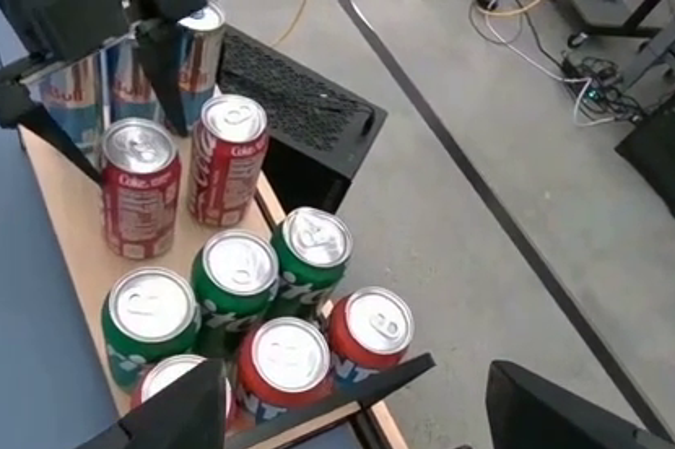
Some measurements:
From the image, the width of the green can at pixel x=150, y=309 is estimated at 0.07 m.
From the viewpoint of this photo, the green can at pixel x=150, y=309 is 0.34 m away.
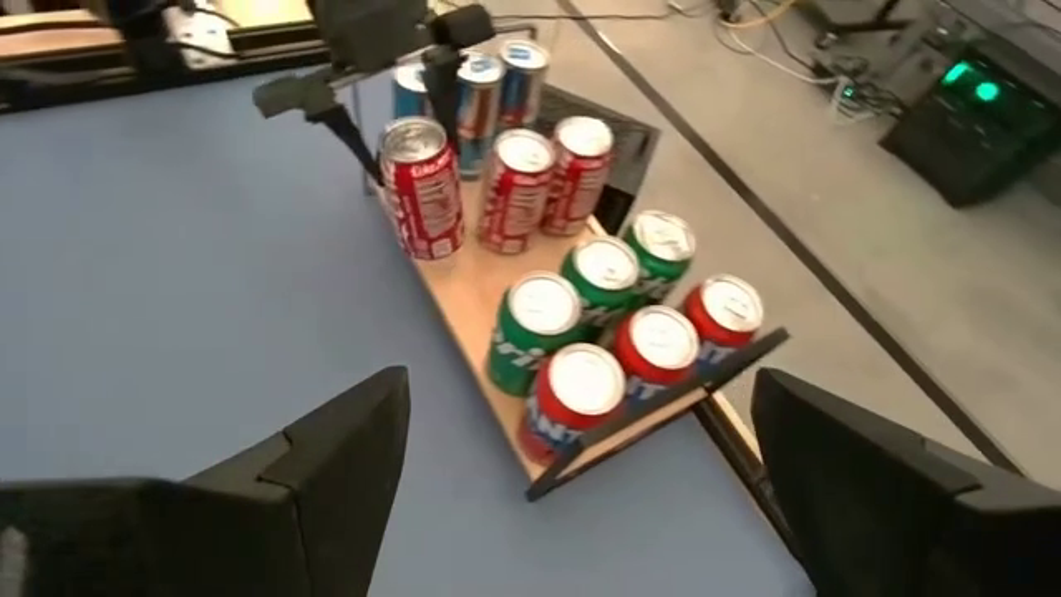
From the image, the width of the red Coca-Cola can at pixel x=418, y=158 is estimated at 0.06 m.
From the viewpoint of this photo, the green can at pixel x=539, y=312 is 0.40 m away.
